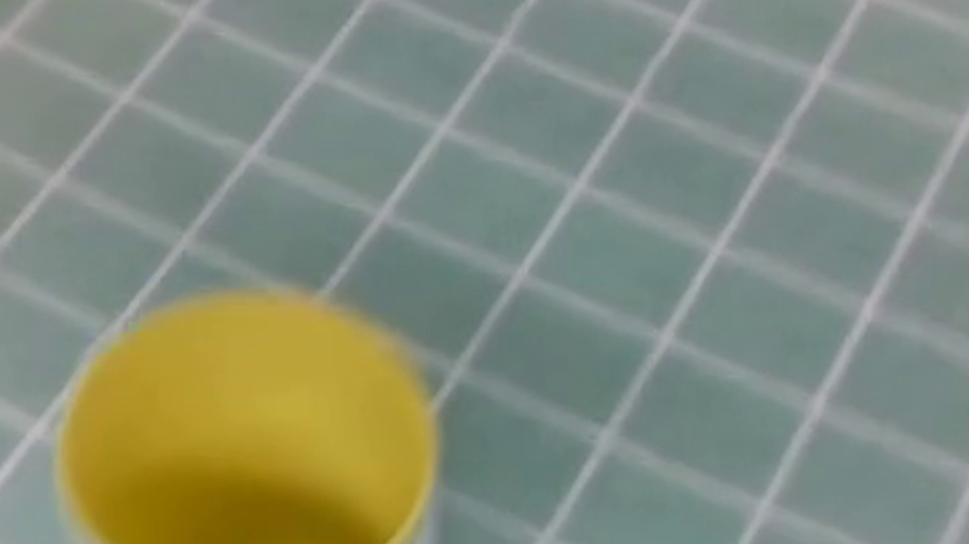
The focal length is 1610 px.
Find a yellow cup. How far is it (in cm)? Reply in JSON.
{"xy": [250, 440], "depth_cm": 37.9}
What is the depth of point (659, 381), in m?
0.472
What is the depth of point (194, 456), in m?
0.374
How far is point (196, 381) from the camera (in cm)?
35.7
